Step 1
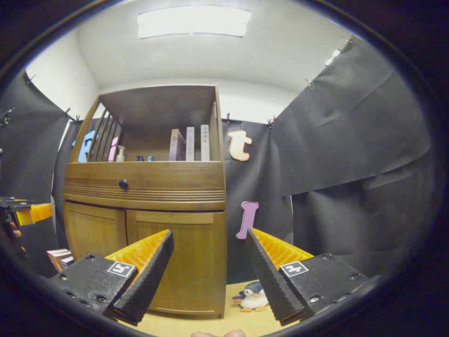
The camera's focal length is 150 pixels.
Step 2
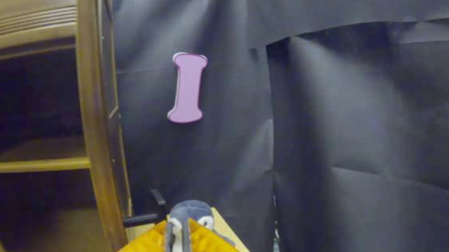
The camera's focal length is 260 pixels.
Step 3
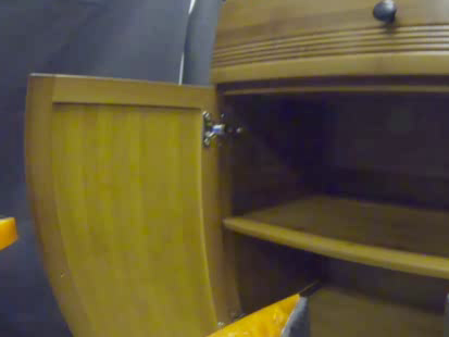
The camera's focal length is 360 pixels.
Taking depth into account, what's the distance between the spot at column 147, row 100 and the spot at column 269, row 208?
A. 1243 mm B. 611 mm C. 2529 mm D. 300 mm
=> D
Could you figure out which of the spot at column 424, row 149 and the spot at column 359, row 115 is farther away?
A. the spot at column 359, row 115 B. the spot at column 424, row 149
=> A
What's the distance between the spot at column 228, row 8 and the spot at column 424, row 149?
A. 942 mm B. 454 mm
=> B
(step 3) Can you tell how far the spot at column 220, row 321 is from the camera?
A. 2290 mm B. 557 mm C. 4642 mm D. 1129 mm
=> B
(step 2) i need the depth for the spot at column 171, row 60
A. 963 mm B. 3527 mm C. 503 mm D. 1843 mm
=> A
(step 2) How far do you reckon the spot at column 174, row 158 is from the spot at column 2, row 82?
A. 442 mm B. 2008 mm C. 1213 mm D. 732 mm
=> D
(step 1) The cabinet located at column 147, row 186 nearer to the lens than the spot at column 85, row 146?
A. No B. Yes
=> B
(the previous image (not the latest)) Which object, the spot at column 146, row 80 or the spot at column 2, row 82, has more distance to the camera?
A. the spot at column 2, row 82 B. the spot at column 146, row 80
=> B
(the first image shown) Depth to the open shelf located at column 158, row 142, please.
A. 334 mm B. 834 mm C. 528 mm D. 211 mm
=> B
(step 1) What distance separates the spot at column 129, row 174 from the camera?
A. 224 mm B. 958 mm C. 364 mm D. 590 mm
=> C
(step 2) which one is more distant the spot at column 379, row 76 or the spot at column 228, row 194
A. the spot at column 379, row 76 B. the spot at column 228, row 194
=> B
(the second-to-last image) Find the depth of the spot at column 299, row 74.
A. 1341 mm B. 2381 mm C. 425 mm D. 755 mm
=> D
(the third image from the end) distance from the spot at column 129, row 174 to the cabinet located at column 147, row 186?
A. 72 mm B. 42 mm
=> A
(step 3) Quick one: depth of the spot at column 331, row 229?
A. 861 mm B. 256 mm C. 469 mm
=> C
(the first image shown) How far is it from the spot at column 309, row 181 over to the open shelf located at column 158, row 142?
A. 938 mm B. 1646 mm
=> A
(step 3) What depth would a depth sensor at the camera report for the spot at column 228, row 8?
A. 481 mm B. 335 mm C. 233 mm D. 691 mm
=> A
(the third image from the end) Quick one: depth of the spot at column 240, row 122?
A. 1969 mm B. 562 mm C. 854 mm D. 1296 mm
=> D
